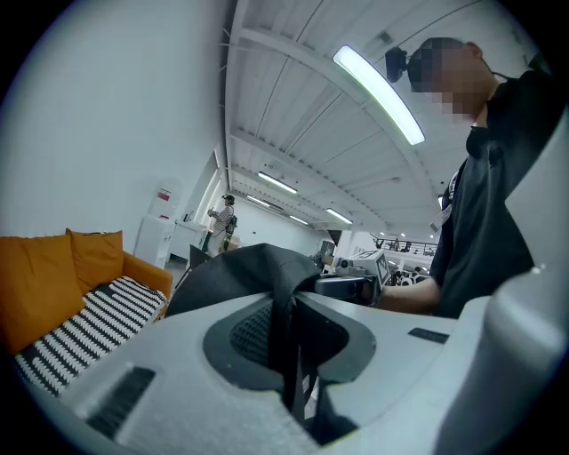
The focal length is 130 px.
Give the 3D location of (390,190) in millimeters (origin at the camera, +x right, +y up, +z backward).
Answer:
(2172, 726, -2243)

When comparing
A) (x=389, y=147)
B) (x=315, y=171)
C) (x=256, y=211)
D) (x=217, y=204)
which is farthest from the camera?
(x=256, y=211)

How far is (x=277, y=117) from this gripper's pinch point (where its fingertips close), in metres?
2.27

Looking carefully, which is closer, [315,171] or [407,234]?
[315,171]

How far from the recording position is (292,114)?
1.52 metres

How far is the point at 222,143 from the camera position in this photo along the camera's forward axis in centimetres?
253.7

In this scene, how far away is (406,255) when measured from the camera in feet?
16.58

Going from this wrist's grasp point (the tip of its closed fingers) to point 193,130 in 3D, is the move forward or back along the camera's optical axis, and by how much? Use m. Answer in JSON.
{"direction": "forward", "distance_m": 1.124}

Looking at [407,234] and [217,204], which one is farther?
[217,204]

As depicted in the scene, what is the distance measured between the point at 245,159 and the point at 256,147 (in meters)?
1.12

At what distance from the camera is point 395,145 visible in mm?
1302

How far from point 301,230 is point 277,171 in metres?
2.94

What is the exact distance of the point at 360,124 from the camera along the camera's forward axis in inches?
51.17

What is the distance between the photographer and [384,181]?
2.10m

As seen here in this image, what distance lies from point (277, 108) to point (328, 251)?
5.12 metres

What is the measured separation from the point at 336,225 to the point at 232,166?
13.400ft

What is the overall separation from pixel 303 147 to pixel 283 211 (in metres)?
3.21

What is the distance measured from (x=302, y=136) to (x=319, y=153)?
441 mm

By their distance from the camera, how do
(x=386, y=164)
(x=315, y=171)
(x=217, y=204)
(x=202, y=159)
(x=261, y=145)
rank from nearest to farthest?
1. (x=386, y=164)
2. (x=202, y=159)
3. (x=261, y=145)
4. (x=315, y=171)
5. (x=217, y=204)

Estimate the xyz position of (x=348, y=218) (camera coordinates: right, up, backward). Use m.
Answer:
(2.131, 0.272, -4.163)

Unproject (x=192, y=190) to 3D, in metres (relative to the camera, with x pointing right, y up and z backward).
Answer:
(-1.637, 0.647, -2.108)

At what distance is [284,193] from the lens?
427.5cm

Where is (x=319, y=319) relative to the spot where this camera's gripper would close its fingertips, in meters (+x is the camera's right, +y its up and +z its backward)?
(0.017, -0.010, 0.031)

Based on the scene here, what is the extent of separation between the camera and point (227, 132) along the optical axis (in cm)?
205.5

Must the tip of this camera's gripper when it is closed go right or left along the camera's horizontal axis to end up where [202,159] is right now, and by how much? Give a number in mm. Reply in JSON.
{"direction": "left", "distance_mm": 1386}

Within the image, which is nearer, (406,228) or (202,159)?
(202,159)

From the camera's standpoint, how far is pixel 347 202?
3.53m
